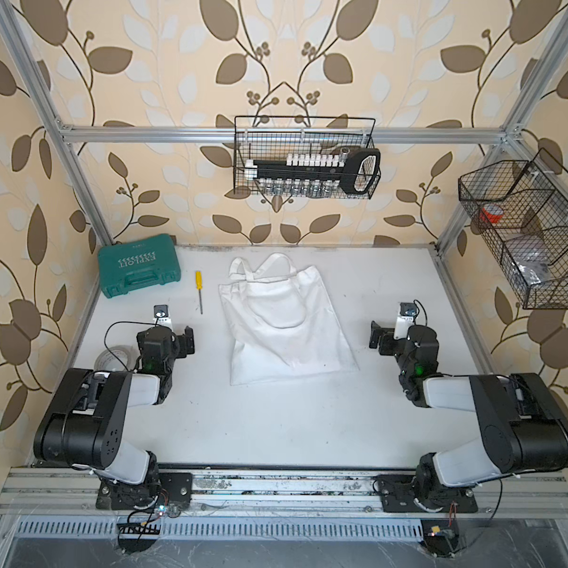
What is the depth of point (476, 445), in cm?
54.1
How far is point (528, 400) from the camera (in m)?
0.513
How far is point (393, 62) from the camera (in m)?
0.808
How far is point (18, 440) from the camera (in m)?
0.814
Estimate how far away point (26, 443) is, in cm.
83.8
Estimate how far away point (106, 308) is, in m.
1.075
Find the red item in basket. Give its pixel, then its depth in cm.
(492, 212), 88.7 cm
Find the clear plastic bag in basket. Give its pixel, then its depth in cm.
(535, 262), 75.5 cm
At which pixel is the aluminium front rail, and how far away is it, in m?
(218, 497), 0.755 m
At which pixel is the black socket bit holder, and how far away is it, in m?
(355, 171), 0.858 m
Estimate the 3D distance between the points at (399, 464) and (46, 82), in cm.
123.1
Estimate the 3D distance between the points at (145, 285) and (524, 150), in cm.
109.3
